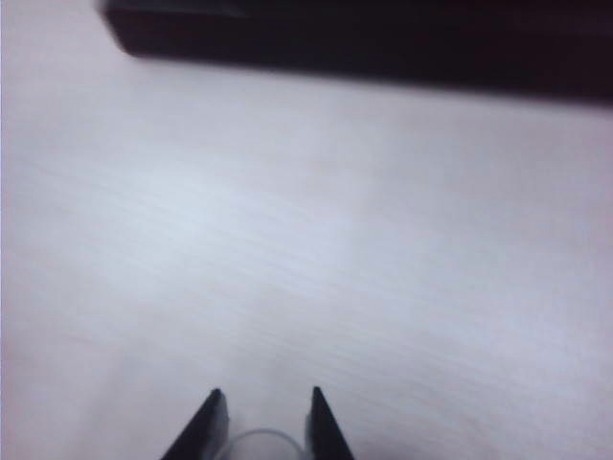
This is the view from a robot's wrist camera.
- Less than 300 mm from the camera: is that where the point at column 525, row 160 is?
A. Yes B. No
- A.
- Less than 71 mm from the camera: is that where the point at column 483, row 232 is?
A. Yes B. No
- B.
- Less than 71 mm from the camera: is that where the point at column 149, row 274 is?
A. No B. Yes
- A.
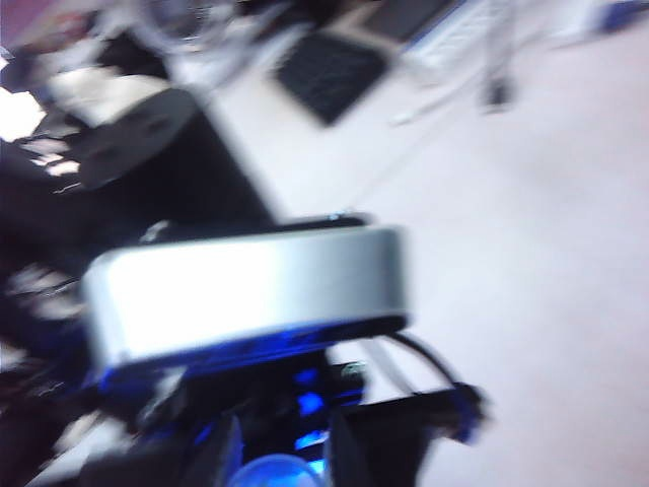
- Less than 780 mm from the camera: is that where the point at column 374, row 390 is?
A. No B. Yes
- B.
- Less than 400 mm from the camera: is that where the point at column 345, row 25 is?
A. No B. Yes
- A.
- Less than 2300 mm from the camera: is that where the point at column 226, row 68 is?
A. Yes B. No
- A.
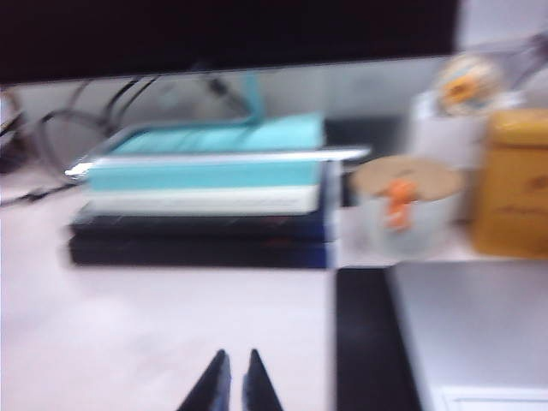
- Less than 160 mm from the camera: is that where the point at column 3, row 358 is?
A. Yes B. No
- B.
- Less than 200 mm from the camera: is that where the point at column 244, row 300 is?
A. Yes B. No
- B.
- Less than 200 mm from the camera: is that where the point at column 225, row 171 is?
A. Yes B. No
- B.
